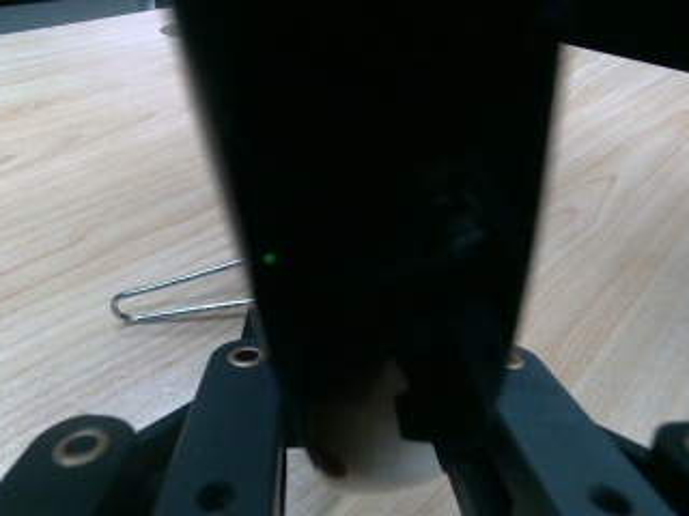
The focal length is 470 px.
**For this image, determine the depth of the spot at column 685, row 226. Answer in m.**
0.236 m

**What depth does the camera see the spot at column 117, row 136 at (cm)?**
25.9 cm

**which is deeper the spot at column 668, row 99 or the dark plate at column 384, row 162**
the spot at column 668, row 99

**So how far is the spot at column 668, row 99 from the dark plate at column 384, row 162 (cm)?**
41.4 cm

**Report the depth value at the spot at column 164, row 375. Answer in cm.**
14.2 cm

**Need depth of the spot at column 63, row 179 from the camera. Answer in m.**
0.220 m

